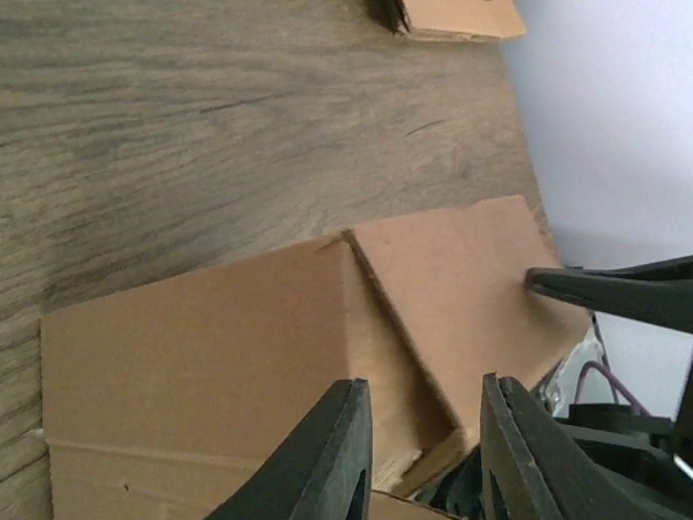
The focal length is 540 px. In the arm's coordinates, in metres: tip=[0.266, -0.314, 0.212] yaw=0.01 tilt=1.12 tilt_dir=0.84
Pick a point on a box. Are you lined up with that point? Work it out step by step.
Box: pixel (178, 378)
Going straight down, the gripper lands at: (231, 401)
Offset right in the picture ~ -0.004 m
Offset up in the picture ~ 0.005 m
Picture right, in the arm's axes = (cos(yaw), sin(yaw)) = (cos(0.01), sin(0.01)) = (1.000, 0.010)
Picture up, in the arm's axes = (-sin(yaw), cos(yaw)) = (-0.010, 1.000)
Move = offset right * picture right + offset up * picture up = -0.004 * (1.000, 0.010) + 0.005 * (-0.010, 1.000) = (-0.004, 0.005) m
Goal = tip + move = (0.266, -0.314) + (-0.004, 0.005) = (0.262, -0.309) m
Length of the move = sqrt((-0.004)**2 + 0.005**2) = 0.006 m
Lined up (within 0.02 m)? 0.006 < 0.02, so yes
